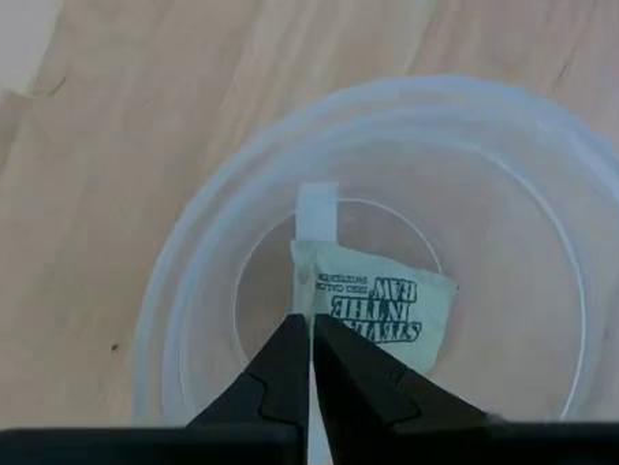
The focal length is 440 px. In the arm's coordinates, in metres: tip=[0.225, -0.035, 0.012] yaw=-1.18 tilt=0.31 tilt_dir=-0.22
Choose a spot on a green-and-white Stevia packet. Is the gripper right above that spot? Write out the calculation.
Green-and-white Stevia packet: at (375, 301)
Spot straight below the gripper: (286, 308)
Gap right in the image ≈ 0.025 m
Gap up in the image ≈ 0.003 m
Image right, in the arm's axes = (cos(yaw), sin(yaw)) = (cos(-1.18), sin(-1.18)) = (0.381, -0.925)
Image up, in the arm's axes = (-sin(yaw), cos(yaw)) = (0.925, 0.381)
Move = gap right × image right + gap up × image up = 0.025 × (0.381, -0.925) + 0.003 × (0.925, 0.381) = (0.012, -0.022) m
New position = tip + move = (0.225, -0.035) + (0.012, -0.022) = (0.237, -0.057) m
Length of the move = √(0.012² + (-0.022)²) = 0.025 m
Lined up (within 0.02 m)? 0.025 ≥ 0.02, so no
